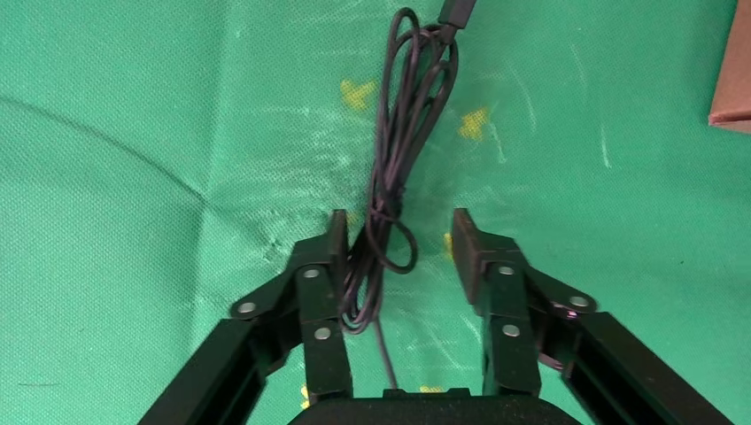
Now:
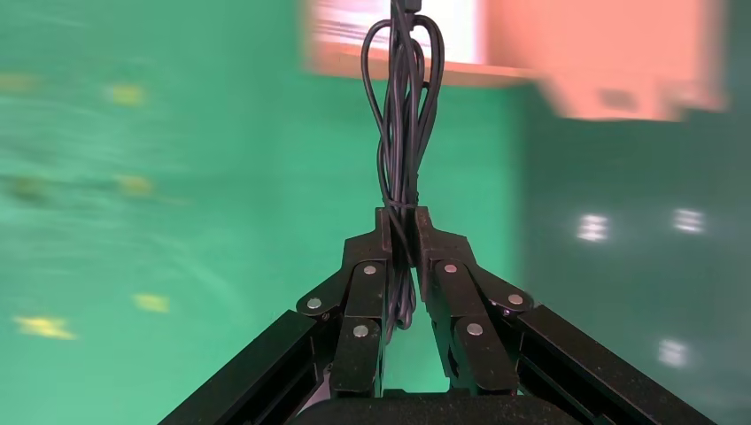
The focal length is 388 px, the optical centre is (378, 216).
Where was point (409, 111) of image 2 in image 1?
moved
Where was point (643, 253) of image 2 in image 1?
out of view
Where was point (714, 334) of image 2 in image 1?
out of view
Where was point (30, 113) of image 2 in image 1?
[364, 142]
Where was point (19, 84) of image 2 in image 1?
[363, 103]
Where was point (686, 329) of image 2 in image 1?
out of view
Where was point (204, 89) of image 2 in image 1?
[563, 132]
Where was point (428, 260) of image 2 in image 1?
on the gripper
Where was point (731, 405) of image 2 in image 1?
out of view
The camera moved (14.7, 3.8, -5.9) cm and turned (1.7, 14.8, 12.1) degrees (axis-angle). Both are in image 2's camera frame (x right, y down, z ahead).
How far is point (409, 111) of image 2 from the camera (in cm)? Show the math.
In image 1: it moved, so can't triangulate
Depth ~ 14.2 cm
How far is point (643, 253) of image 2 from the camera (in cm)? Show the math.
In image 1: out of view, so can't triangulate
Depth ~ 46.9 cm
